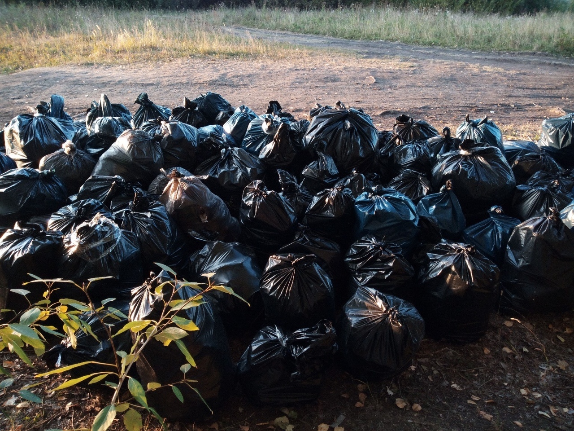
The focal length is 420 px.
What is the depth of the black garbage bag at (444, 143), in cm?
384.4
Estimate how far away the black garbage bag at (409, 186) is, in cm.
341.8
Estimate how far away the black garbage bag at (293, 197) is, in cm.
315.0
